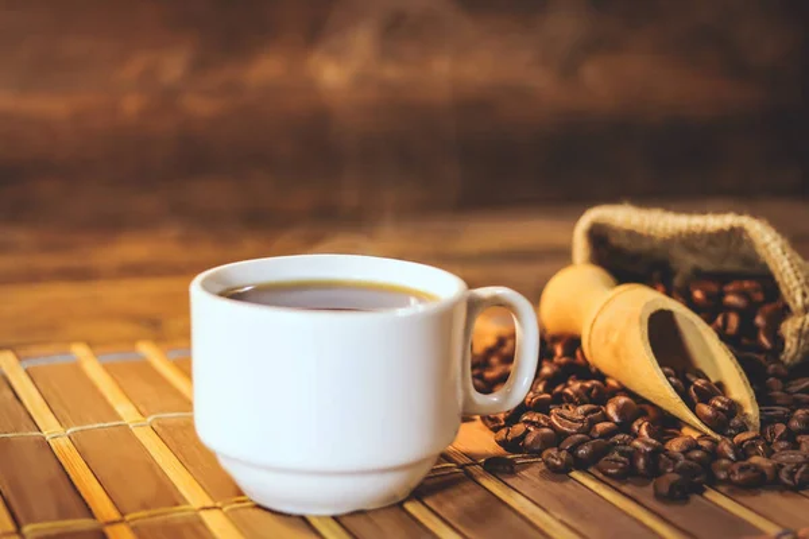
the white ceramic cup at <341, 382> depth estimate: 48.5 centimetres
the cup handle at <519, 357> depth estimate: 53.1 centimetres
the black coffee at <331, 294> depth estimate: 53.6 centimetres
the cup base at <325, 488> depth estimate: 49.5 centimetres
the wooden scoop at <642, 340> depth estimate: 57.3 centimetres
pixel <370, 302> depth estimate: 53.4 centimetres
